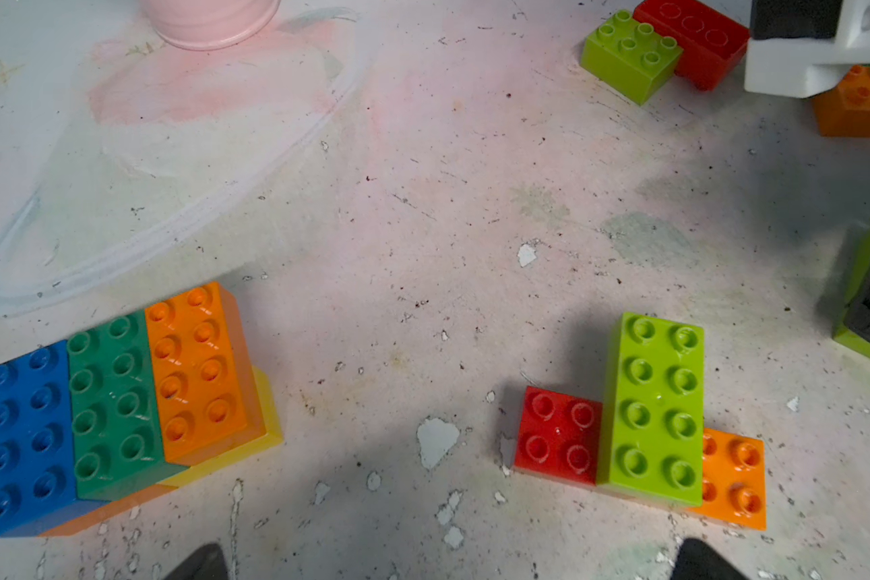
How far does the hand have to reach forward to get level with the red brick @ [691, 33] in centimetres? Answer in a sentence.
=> The gripper's remaining advance to be level with the red brick @ [691, 33] is 23.7 cm.
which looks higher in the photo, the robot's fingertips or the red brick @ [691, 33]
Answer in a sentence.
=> In the photo, the red brick @ [691, 33] appears higher than the robot's fingertips.
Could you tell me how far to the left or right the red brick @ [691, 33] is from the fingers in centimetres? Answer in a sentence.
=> The left-right offset of the red brick @ [691, 33] with respect to the end effector is 14.2 cm right.
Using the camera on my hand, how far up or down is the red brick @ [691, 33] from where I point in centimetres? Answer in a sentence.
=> In the gripper's frame, the red brick @ [691, 33]'s up/down displacement from the approach line is 9.3 cm up.
